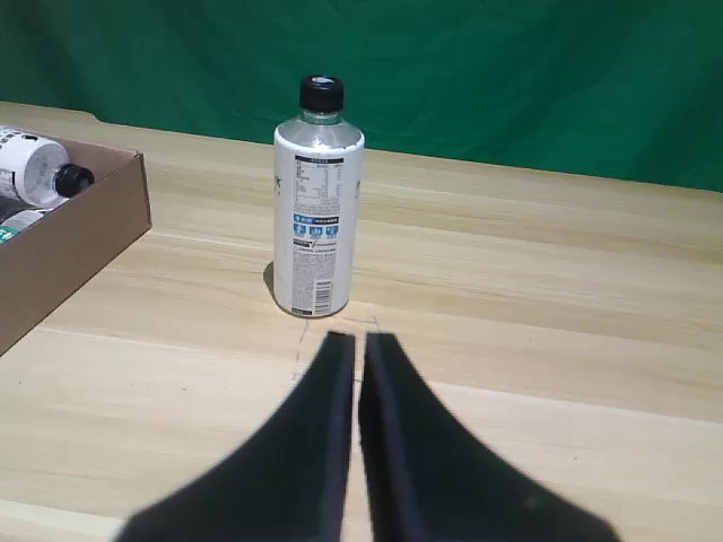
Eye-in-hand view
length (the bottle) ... 0.190 metres
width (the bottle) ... 0.061 metres
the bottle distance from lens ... 0.401 metres
